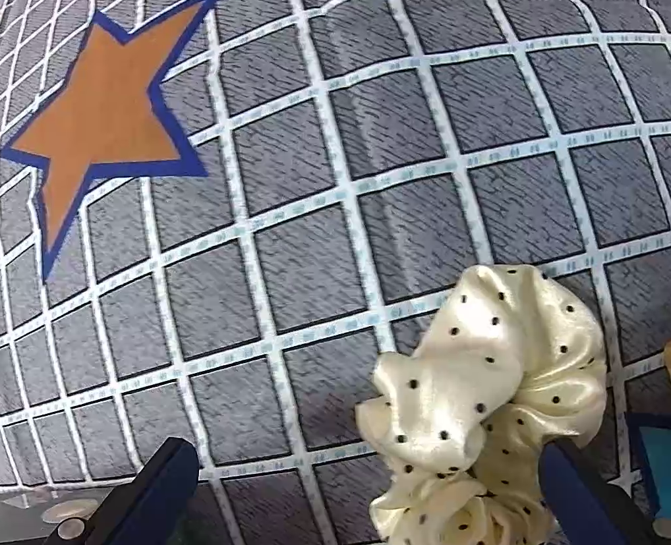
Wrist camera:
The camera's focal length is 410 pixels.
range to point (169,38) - 6.4 inches
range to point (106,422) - 6.1 inches
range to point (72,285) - 6.4 inches
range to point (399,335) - 5.3 inches
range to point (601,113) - 4.9 inches
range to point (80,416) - 6.3 inches
